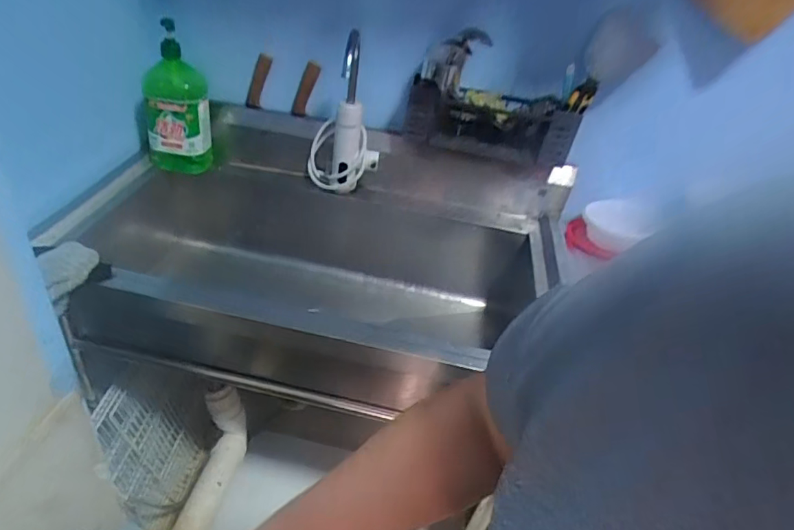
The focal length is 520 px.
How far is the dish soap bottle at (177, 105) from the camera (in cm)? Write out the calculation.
Endpoints: (168, 17), (183, 173)
True size: about 34.6 cm
Size in the image = sqrt((183 - 168)^2 + (173 - 17)^2) = 157 px
Depth = focal length * true size / size in the image = 520 * 34.6 / 157 = 114.6 cm
